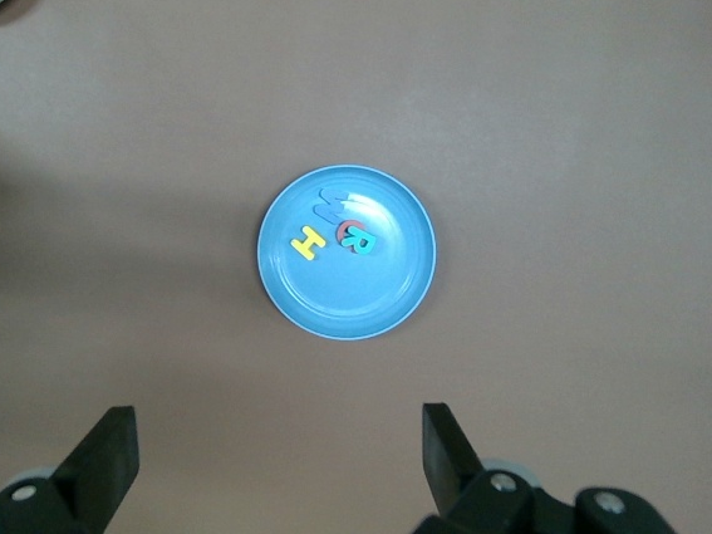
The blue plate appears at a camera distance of 54.9cm.
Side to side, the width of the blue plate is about 19.7cm.
